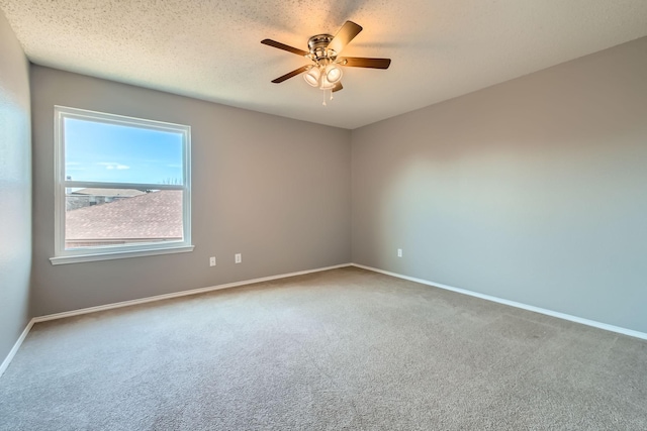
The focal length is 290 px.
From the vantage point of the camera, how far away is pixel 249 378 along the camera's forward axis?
1.85 meters

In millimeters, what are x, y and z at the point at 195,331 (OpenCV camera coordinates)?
(-1125, 1022, 2520)

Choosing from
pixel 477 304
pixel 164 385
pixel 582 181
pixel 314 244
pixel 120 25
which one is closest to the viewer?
pixel 164 385

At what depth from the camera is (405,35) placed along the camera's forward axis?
7.44 feet

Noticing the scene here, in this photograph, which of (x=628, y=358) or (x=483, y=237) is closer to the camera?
(x=628, y=358)

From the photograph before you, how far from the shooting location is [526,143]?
3.04 meters

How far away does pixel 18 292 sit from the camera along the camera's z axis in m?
2.30

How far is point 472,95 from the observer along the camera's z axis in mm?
3451

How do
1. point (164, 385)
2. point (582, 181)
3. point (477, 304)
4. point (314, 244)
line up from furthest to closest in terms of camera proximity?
point (314, 244), point (477, 304), point (582, 181), point (164, 385)

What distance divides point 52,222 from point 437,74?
162 inches

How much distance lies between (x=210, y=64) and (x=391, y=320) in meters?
2.98

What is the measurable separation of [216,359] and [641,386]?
273 cm

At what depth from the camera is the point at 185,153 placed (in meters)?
3.57

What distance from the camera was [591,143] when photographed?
2.62m

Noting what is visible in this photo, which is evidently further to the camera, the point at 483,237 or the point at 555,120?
the point at 483,237

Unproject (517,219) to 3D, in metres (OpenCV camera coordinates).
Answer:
(2.11, 0.04, 3.13)

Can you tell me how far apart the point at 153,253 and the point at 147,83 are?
6.24 feet

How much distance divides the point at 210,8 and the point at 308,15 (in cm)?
67

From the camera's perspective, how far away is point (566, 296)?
2.79m

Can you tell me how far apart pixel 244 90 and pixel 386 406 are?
10.8 ft

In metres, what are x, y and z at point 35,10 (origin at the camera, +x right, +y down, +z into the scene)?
(-1.97, -1.41, 1.97)

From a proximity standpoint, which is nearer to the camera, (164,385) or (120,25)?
(164,385)

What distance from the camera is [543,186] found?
9.62 feet
